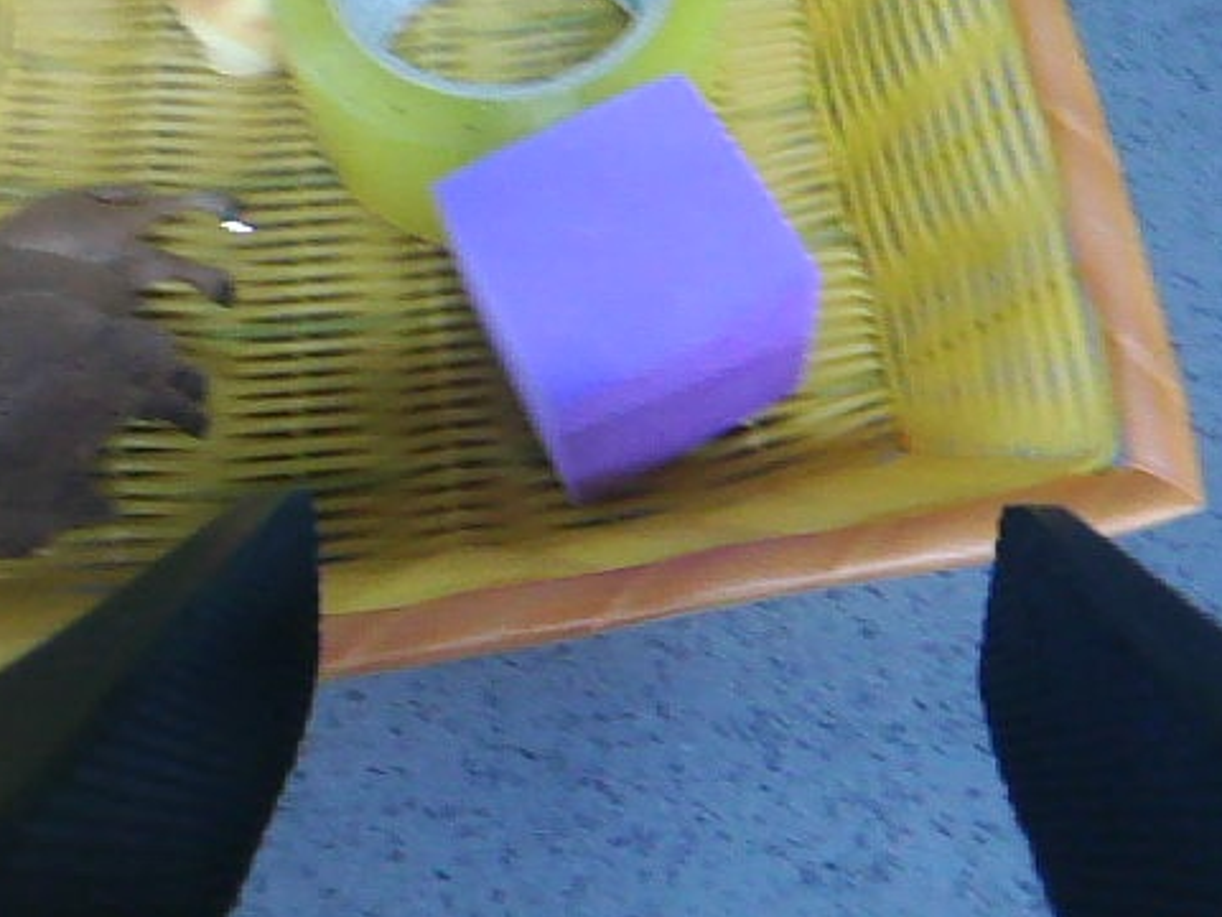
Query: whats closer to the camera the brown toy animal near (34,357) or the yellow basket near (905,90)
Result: The brown toy animal sits closer.
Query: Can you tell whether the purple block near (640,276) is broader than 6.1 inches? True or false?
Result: false
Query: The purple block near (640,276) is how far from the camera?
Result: 9.6 inches or so.
